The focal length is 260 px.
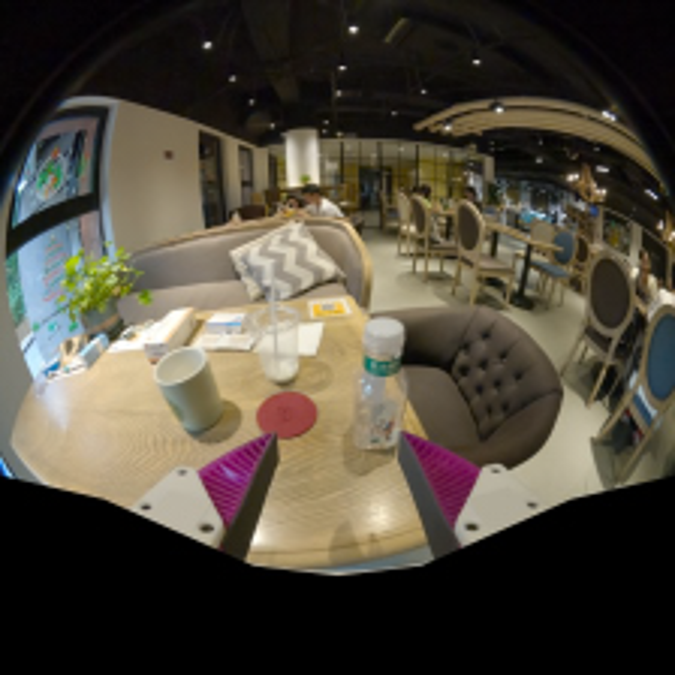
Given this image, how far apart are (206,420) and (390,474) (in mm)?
258

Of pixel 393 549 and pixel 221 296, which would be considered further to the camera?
pixel 221 296

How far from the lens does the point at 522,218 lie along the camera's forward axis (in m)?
4.818

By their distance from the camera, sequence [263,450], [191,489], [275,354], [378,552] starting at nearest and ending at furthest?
[191,489], [263,450], [378,552], [275,354]

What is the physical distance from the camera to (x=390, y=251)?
13.201 feet

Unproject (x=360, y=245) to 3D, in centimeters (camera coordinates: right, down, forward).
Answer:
(10.4, -42.9, 118.9)

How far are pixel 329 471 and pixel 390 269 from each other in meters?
3.159

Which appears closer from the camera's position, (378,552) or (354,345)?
(378,552)

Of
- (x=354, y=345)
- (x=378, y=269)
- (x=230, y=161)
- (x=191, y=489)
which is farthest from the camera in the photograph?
(x=230, y=161)

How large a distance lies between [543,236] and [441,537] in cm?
391.0

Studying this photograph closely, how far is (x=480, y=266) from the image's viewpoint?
1968mm

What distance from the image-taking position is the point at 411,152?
16.343 ft

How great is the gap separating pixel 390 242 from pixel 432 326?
166.25 inches

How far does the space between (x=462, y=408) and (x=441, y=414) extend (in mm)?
78

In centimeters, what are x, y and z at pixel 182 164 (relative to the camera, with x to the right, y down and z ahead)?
(-188.1, -208.4, 221.4)

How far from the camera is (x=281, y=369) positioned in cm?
41.1

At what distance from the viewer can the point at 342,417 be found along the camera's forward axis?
360 mm

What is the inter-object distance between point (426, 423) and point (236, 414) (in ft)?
1.648

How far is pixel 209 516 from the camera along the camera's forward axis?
6.6 cm

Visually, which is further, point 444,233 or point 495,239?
point 444,233

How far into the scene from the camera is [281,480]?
272 millimetres

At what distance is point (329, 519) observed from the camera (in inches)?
9.02

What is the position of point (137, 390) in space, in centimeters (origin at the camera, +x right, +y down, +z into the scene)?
(-39.6, 10.6, 39.7)
